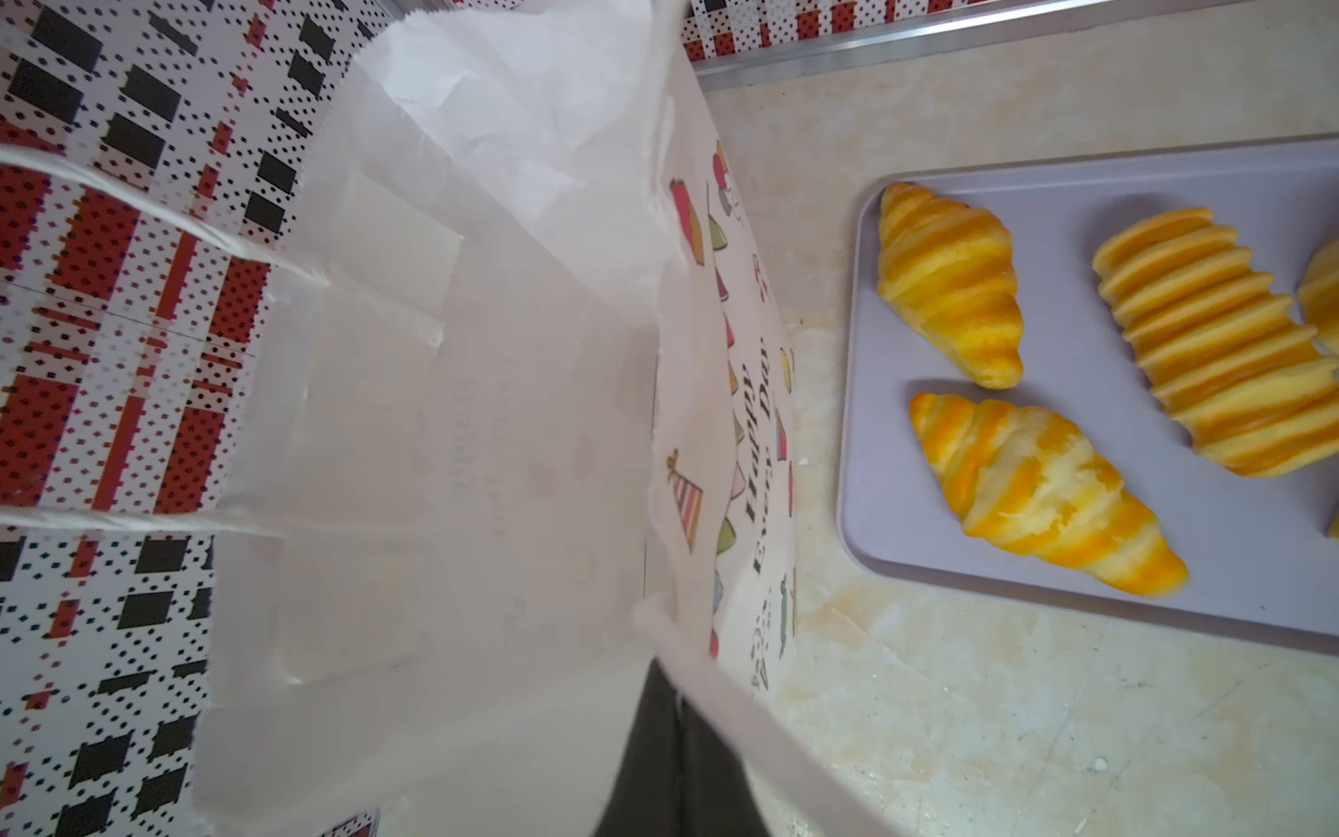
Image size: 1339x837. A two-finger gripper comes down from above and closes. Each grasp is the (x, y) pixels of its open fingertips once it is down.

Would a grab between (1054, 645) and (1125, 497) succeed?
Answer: No

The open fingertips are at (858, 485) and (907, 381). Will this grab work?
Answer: No

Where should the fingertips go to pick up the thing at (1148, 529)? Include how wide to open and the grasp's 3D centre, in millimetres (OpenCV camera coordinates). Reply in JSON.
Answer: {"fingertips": [[1009, 564], [1078, 420]], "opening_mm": 90, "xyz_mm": [216, 43, 276]}

